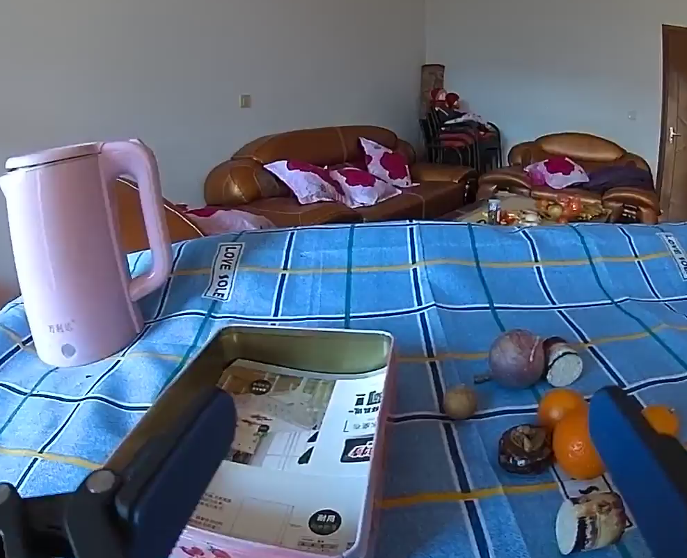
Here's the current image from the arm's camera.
| the point at <346, 48> camera range | 3.3 meters |
| nearer of the point at <375, 396> and the point at <283, 212> | the point at <375, 396> |
| farthest of the point at <419, 298> and the point at <456, 94> | the point at <456, 94> |
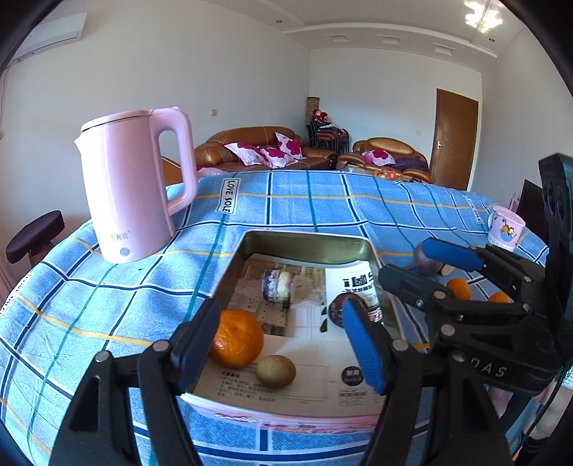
| the point at <118, 163> camera range | 0.2 meters |
| nearer of the point at <179, 355> and the point at <304, 190> | the point at <179, 355> |
| farthest of the point at <400, 343> and the point at <282, 296> | the point at <282, 296> |
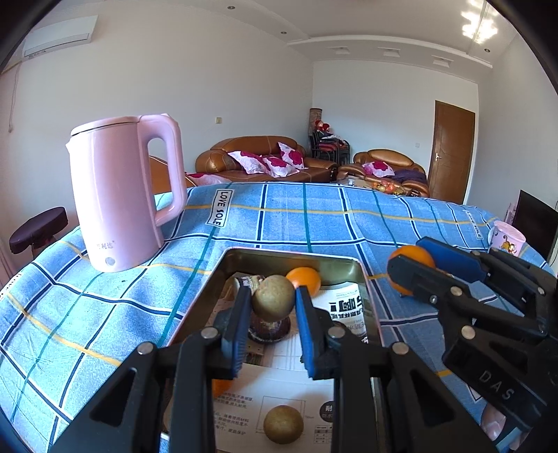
| the point at <186, 137> camera range | 2.1 meters |
| nearer of the point at <158, 277> and the point at <401, 340> | the point at <401, 340> |
| farthest of the point at <405, 230> and the point at <97, 216> | the point at <405, 230> |
